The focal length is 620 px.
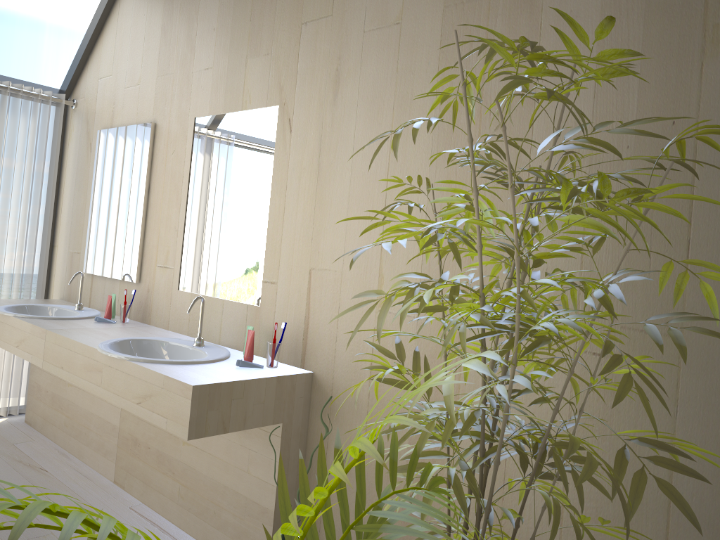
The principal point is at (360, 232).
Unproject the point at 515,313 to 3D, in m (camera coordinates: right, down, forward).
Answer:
(0.27, 0.14, 1.08)

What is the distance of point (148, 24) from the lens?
3518 mm

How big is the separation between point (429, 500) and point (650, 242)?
900 millimetres

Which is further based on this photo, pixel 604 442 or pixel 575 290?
pixel 604 442

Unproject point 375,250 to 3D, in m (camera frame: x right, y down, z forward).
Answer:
(0.06, 0.06, 2.23)

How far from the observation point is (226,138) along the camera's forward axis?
292cm

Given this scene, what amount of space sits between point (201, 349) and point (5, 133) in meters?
2.22

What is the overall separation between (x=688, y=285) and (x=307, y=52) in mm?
1701

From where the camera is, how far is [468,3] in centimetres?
204

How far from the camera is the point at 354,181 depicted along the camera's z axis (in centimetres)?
233

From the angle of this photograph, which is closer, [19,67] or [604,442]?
[604,442]

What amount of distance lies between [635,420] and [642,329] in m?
0.23

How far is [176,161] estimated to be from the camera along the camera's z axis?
3193 millimetres

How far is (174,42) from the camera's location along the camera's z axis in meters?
3.31

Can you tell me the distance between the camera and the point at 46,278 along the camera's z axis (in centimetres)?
413

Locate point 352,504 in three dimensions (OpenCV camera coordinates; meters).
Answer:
(-0.03, 0.96, 2.20)

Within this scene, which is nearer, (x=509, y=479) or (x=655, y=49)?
(x=509, y=479)

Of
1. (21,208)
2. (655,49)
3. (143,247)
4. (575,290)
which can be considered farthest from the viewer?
(21,208)

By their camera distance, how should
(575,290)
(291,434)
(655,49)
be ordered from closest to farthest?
(575,290) → (655,49) → (291,434)

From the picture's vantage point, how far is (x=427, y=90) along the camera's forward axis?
6.98ft

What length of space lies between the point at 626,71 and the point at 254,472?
6.39 ft

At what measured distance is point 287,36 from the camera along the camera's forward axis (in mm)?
2665

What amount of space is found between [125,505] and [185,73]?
211 centimetres
